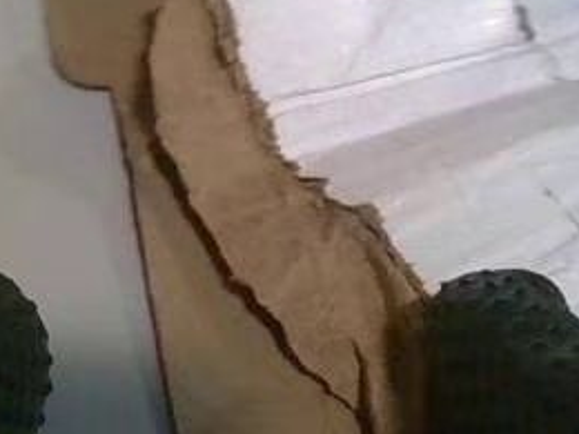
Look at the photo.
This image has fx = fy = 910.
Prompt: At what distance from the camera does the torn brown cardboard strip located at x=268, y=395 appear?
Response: 0.109 m or so.

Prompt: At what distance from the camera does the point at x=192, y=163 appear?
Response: 0.123 m or so.

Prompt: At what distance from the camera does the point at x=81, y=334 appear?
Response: 0.106 m or so.

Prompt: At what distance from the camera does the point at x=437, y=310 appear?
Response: 0.106 m or so.

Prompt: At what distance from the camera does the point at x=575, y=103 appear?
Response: 0.146 m or so.

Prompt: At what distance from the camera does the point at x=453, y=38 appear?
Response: 0.150 m or so.

